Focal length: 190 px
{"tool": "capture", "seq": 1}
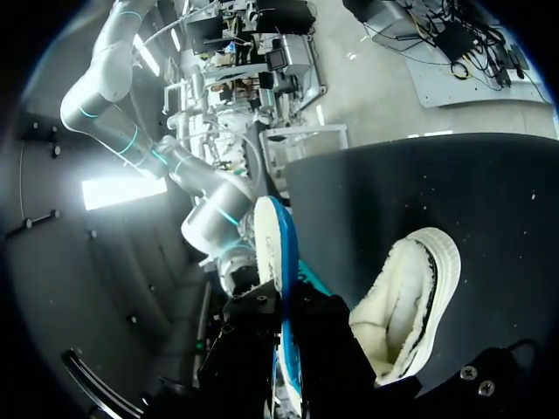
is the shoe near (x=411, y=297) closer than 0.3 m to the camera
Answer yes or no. Yes.
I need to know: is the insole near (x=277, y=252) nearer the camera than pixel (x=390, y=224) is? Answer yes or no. Yes.
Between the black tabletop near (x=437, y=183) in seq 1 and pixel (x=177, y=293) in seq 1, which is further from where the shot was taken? When pixel (x=177, y=293) in seq 1 and the black tabletop near (x=437, y=183) in seq 1 are compared by camera distance, the farther is pixel (x=177, y=293) in seq 1.
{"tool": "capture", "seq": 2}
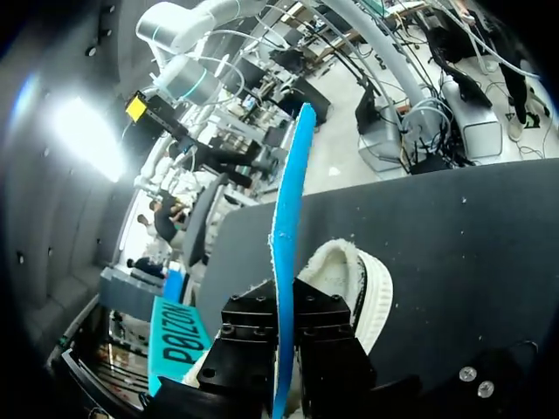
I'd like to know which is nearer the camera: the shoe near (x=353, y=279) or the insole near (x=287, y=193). From the camera's viewpoint, the closer of the shoe near (x=353, y=279) and the insole near (x=287, y=193) is the insole.
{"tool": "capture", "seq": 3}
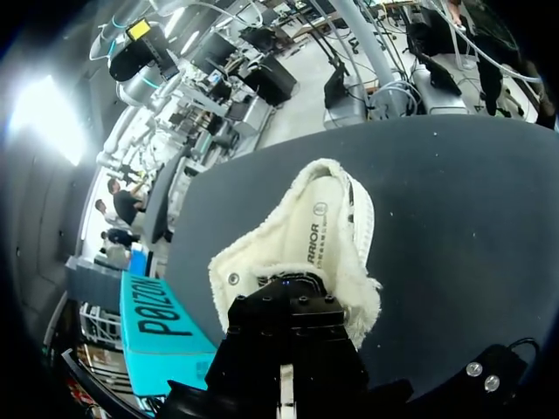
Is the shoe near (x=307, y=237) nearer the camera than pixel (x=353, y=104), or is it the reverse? Out of the shoe near (x=307, y=237) and pixel (x=353, y=104), closest to the camera is the shoe near (x=307, y=237).
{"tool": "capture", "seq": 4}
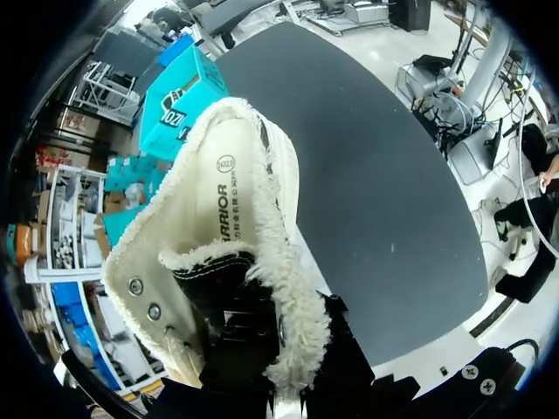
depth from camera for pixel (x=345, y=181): Seen from the camera, pixel (x=345, y=181) lies at a depth of 0.345 m.
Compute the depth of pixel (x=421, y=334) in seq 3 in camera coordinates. Looking through the camera, pixel (x=421, y=334) in seq 3 is about 0.096 m away.
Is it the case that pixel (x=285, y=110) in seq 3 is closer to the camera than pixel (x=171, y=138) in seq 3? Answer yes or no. Yes.
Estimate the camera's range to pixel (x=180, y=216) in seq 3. The camera is separated from pixel (x=180, y=216) in seq 3 by 0.542 m.
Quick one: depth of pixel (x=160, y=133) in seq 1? The distance between the camera and pixel (x=160, y=133) in seq 1 comes out to 3.475 m.
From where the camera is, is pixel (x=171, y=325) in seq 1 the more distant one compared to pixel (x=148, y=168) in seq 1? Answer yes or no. Yes.
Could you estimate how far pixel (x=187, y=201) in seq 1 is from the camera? Pixel (x=187, y=201) in seq 1 has a depth from the camera of 4.465 m.
